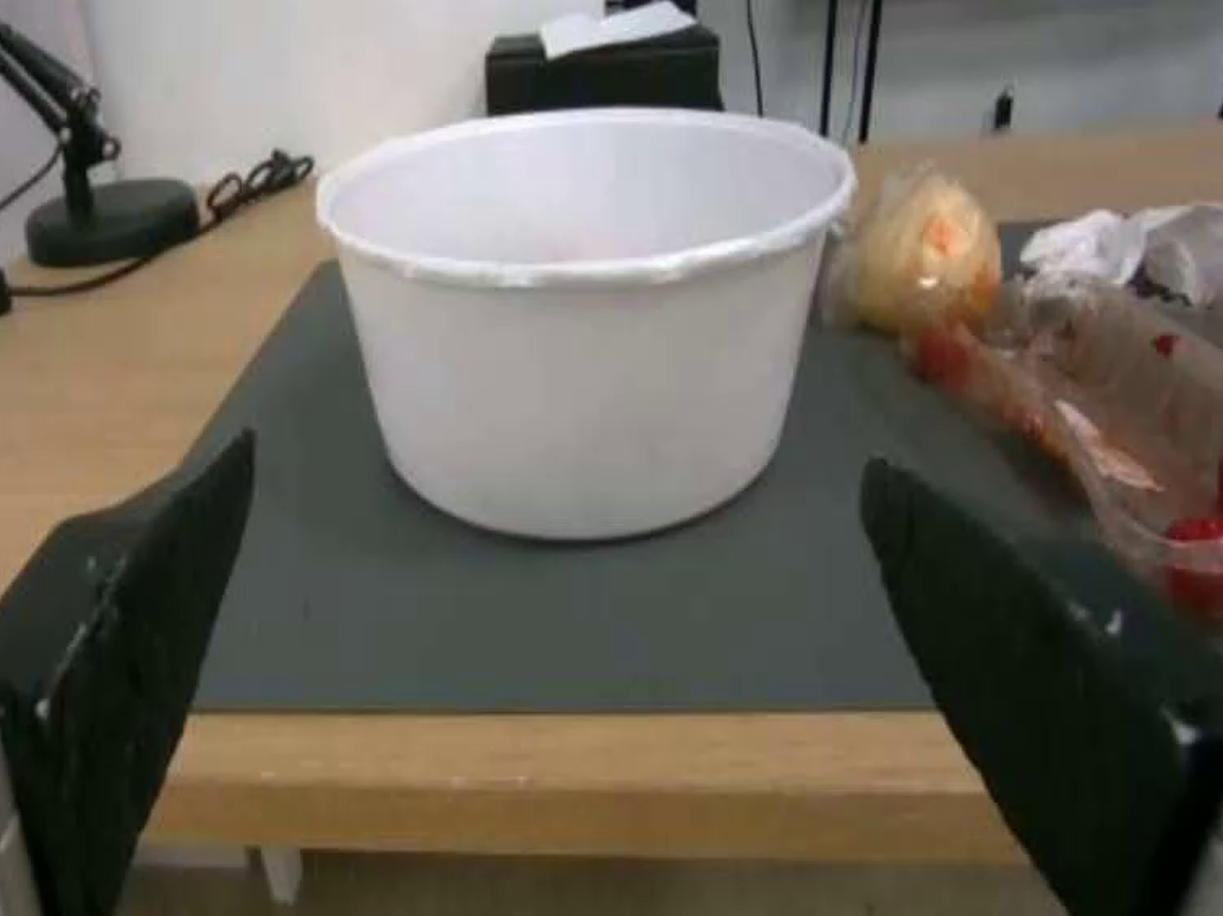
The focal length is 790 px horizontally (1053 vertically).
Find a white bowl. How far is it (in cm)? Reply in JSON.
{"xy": [592, 318], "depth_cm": 25.4}
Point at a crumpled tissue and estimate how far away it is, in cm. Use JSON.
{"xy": [1145, 250], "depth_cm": 43.5}
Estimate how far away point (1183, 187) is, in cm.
59.8
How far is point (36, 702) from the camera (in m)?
0.075
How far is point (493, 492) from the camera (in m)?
0.301
